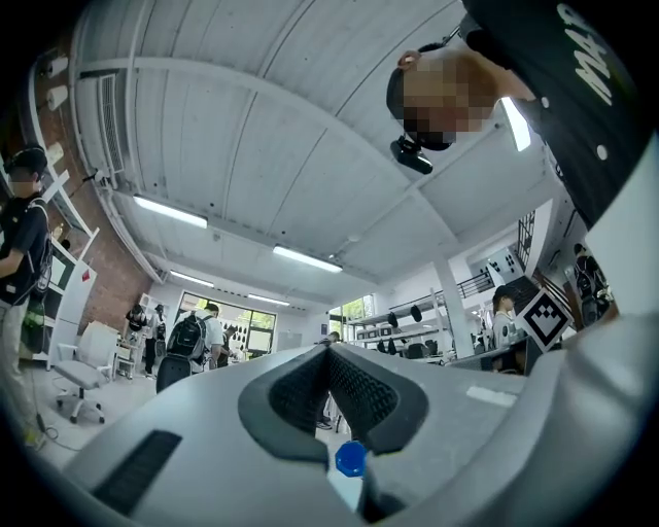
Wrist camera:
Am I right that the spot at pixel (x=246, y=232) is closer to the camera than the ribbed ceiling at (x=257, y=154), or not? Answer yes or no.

no

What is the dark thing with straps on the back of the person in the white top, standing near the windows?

A backpack

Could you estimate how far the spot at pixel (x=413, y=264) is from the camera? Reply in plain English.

It's 3.16 meters away.

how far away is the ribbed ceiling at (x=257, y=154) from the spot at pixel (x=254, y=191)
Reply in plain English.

That's roughly 0.53 meters.

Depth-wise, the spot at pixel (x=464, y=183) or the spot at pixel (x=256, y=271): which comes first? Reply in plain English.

It's the spot at pixel (x=464, y=183).

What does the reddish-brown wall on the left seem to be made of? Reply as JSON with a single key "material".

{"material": "brick"}

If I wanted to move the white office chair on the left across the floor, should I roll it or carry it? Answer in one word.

Roll

